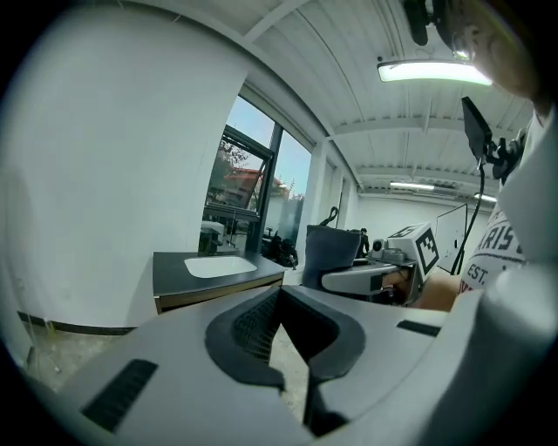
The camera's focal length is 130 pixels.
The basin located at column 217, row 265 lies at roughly 3 ft from the camera.
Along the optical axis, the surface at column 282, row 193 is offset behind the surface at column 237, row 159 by 2 ft.
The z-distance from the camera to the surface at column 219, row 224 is 5 ft.
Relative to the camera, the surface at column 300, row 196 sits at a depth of 8 ft.
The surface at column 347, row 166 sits 10 ft from the camera.
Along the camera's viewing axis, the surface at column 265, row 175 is 6 ft out.
